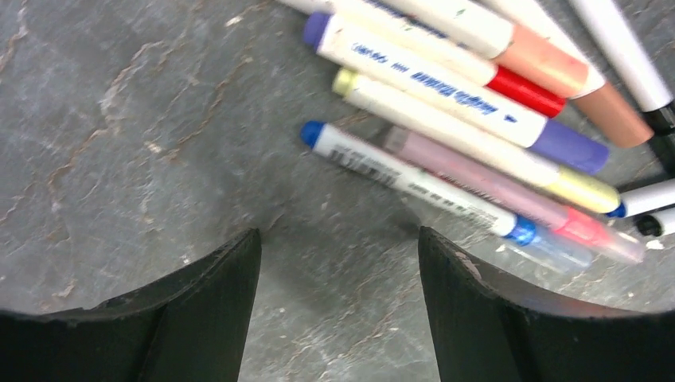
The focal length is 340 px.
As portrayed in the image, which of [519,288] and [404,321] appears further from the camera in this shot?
[404,321]

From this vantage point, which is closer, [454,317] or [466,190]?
[454,317]

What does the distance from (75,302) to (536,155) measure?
8.47 inches

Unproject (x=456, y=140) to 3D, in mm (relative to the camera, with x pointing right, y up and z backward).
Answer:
(42, 19, -128)

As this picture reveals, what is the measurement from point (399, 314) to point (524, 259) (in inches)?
2.51

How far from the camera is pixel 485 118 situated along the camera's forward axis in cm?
12.4

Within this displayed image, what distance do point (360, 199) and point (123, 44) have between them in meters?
0.108

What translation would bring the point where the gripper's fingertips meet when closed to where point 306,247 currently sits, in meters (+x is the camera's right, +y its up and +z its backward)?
(-0.014, -0.006, -0.005)

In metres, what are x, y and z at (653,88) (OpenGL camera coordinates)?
(0.114, 0.038, -0.125)

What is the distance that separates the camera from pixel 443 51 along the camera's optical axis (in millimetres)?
117

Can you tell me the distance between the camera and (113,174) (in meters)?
0.143

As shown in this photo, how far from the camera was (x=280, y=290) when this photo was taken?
6.34 inches

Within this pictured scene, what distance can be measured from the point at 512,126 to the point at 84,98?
163 millimetres

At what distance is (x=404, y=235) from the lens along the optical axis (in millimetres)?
152

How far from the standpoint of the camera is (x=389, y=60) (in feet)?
0.383

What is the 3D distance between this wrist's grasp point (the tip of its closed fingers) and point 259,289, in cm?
4.7

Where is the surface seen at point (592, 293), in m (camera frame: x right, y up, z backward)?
(0.119, -0.048, -0.163)

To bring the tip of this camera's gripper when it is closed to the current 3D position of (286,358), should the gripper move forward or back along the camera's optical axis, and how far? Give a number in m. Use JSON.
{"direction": "forward", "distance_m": 0.025}

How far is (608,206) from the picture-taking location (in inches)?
5.43

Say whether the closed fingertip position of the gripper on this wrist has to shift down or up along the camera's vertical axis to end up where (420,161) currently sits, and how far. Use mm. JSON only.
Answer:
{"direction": "up", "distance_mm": 30}

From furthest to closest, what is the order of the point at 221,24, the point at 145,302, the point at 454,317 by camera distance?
the point at 221,24, the point at 454,317, the point at 145,302

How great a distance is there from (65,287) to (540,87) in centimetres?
22.1

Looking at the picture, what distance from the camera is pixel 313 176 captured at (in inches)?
5.66

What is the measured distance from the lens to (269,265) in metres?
0.157

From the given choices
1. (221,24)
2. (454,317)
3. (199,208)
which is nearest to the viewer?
(454,317)

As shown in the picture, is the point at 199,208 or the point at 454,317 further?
the point at 199,208

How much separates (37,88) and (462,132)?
16.3cm
